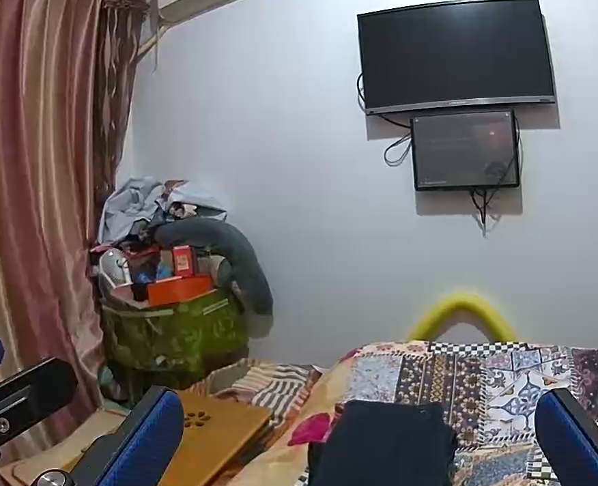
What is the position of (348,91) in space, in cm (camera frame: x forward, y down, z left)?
(168.1, -63.5, -19.2)

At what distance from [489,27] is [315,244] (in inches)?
45.55

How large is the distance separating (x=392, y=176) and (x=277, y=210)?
54.6 cm

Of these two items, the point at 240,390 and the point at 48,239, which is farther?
the point at 48,239

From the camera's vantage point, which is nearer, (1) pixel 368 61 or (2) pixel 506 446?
(2) pixel 506 446

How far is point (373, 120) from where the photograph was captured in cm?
165.3

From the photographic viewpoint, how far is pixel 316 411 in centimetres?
85.9

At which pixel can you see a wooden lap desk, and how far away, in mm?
(211,439), 848 mm

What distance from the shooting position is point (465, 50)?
4.526 feet

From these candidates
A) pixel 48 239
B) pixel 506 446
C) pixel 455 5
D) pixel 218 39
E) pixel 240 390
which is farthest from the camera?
pixel 218 39

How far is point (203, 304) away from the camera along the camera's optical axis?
5.683 feet

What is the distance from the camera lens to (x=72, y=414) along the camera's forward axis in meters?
1.538

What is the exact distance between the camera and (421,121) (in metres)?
1.492

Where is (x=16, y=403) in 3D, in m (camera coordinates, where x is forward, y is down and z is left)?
(0.116, 0.052, 0.102)

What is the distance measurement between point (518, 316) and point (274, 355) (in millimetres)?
1156

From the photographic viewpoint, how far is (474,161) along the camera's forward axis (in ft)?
4.666

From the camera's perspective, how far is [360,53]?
1.568 meters

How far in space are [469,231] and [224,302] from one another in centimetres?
109.1
